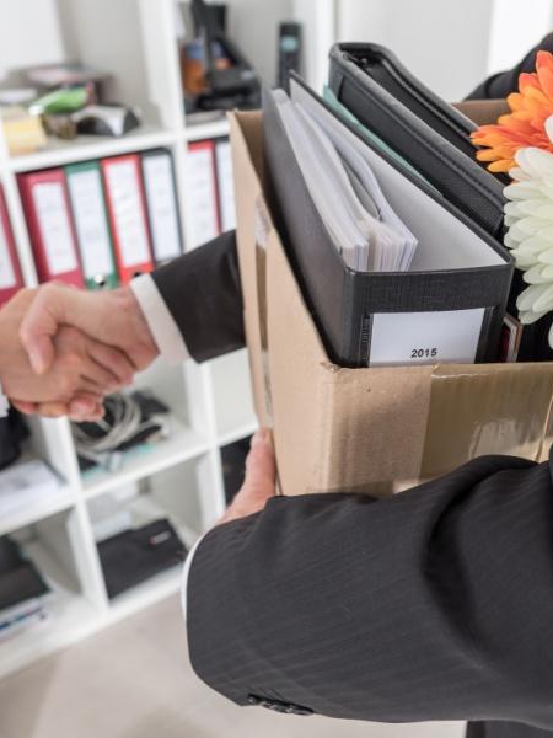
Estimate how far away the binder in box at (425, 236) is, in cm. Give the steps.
Opposite edges: (263, 153), (495, 351)
Physical size ≈ 18.9 cm
Size in the image = √((495 − 263)² + (351 − 153)²) = 305 px
Focal length ≈ 720 px
Depth = focal length × physical size / size in the image = 720 × 18.9 / 305 = 44.6 cm
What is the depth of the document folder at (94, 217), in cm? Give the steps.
Opposite edges: (81, 162), (102, 288)
Physical size ≈ 26.4 cm
Size in the image = √((102 − 81)² + (288 − 162)²) = 128 px
Depth = focal length × physical size / size in the image = 720 × 26.4 / 128 = 148.5 cm
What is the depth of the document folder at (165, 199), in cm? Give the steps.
Opposite edges: (155, 150), (169, 260)
Physical size ≈ 24.2 cm
Size in the image = √((169 − 155)² + (260 − 150)²) = 111 px
Depth = focal length × physical size / size in the image = 720 × 24.2 / 111 = 157.0 cm
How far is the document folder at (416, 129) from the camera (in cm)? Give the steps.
Opposite edges: (331, 47), (503, 200)
Physical size ≈ 17.8 cm
Size in the image = √((503 − 331)² + (200 − 47)²) = 230 px
Depth = focal length × physical size / size in the image = 720 × 17.8 / 230 = 55.7 cm
